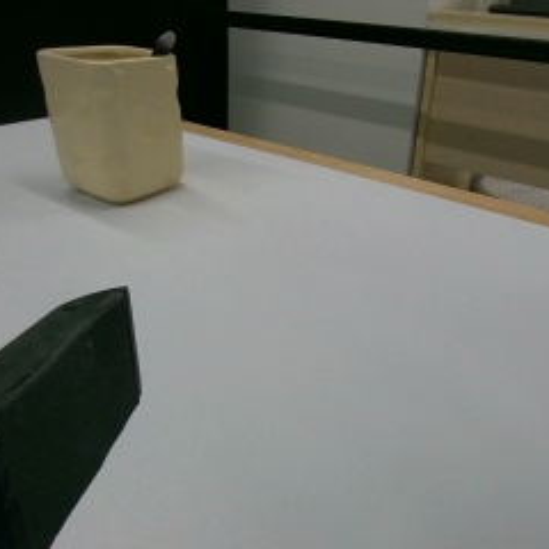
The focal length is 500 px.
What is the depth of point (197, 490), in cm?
17.9
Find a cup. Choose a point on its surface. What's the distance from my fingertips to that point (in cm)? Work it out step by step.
Where the fingertips would meet: at (363, 303), depth: about 11.2 cm
Cup: at (113, 122), depth: about 36.4 cm
Forward = object depth - fingertip depth = 36.4 - 11.2 = 25.2 cm
Right of the fingertips: about -16.4 cm
Down from the fingertips: about -11.8 cm
Distance = sqrt(forward^2 + right^2 + down^2) = sqrt(25.2^2 + (-16.4)^2 + (-11.8)^2) = 32.3 cm
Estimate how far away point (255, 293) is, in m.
0.297
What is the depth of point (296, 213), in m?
0.406
